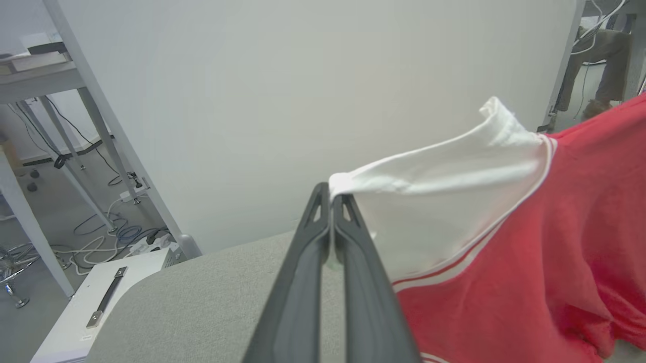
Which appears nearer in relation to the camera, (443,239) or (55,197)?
(443,239)

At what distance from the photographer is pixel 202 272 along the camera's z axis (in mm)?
474

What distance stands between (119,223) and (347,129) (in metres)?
1.412

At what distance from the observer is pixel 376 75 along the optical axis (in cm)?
60.3

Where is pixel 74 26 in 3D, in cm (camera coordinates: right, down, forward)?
(-49.4, -29.1, 45.7)

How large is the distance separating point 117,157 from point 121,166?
0.078 metres

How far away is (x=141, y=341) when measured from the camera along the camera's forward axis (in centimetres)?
36.9

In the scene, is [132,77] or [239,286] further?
[132,77]

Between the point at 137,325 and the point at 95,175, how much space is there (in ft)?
7.300

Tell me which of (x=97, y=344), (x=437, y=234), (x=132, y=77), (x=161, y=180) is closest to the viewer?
(x=437, y=234)

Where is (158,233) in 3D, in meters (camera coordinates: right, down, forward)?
(-0.777, 0.287, 1.145)

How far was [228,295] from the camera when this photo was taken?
0.414m

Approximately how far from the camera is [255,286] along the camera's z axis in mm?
419

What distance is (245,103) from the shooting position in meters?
0.590

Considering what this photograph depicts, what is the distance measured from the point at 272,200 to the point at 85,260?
1.077m

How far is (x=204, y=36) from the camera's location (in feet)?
1.664

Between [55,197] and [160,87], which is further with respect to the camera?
[55,197]

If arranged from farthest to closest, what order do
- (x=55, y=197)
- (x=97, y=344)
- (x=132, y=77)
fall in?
1. (x=55, y=197)
2. (x=132, y=77)
3. (x=97, y=344)

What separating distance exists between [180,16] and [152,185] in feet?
1.418

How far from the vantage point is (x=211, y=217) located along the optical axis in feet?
2.453

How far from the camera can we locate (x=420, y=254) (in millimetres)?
145

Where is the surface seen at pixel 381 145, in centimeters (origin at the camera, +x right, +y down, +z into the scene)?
(16.7, -7.9, 70.7)

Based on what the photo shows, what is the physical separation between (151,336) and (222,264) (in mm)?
152
